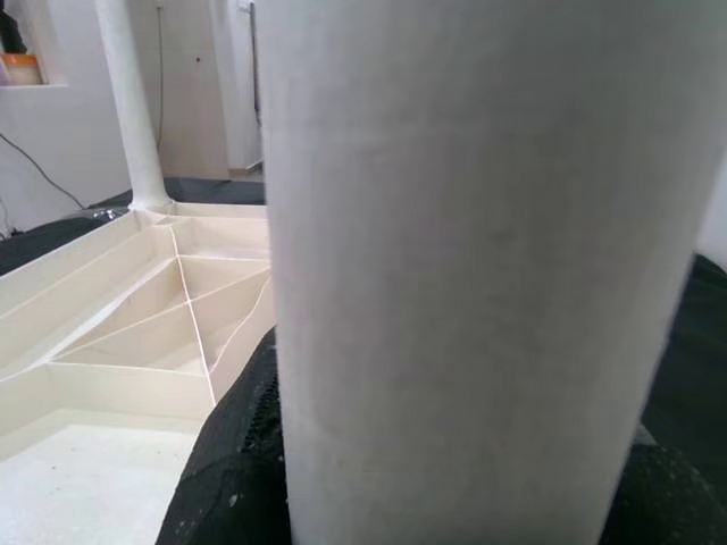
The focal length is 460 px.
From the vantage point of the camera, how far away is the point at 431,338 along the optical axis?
0.175 ft

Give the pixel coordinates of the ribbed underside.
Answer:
(138, 307)

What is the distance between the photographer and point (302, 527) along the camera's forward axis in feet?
0.197

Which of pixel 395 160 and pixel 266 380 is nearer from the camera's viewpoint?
pixel 395 160

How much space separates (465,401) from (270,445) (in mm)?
27

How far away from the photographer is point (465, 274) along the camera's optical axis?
0.166 ft

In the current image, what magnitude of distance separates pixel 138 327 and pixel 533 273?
1.015ft

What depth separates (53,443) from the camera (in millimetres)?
239

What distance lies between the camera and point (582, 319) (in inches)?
2.05

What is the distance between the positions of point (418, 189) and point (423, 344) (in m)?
0.018

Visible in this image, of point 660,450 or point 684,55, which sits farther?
point 660,450

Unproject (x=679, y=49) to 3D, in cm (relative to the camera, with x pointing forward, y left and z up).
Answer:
(4.4, -3.0, 2.1)

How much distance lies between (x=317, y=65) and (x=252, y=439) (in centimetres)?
4.8

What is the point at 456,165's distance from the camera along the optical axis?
47 millimetres

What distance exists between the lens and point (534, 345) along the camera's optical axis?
5.3 centimetres

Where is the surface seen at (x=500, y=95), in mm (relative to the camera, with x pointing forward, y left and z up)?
(44, -13, 17)

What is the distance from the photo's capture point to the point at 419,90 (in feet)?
0.149
